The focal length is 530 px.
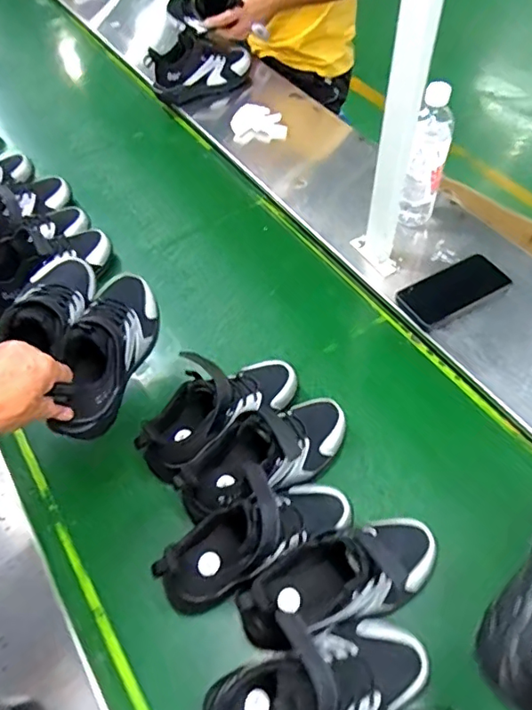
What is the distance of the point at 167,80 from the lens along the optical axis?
1.076m

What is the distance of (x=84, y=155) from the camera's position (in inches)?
44.24

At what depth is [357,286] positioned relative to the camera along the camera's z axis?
0.839 metres

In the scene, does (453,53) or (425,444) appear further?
(453,53)

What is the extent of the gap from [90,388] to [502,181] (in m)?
2.196

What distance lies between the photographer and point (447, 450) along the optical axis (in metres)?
0.705

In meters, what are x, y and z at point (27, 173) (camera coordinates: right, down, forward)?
(-0.452, -0.344, 1.007)

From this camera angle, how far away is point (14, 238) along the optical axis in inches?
31.09

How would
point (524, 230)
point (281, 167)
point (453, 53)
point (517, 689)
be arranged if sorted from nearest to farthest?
point (517, 689) < point (524, 230) < point (281, 167) < point (453, 53)

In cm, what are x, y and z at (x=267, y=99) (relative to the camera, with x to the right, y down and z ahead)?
(0.3, -60.4, 125.8)

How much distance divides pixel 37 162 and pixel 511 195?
188.8cm

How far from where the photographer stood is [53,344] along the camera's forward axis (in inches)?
22.96

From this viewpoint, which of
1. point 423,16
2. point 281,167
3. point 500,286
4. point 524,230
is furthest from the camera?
point 281,167

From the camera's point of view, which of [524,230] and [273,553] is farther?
[524,230]

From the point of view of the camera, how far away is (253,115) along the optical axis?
1.046m

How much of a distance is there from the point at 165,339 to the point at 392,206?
38.3 centimetres

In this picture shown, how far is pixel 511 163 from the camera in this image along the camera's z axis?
219.8 cm

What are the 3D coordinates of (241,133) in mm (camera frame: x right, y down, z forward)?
(-49, -440, 1056)

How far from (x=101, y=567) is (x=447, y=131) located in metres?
0.737

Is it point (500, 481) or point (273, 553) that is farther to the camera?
point (500, 481)

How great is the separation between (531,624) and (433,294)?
522mm

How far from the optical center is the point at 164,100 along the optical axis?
1.117 metres

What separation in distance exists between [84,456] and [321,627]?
392mm
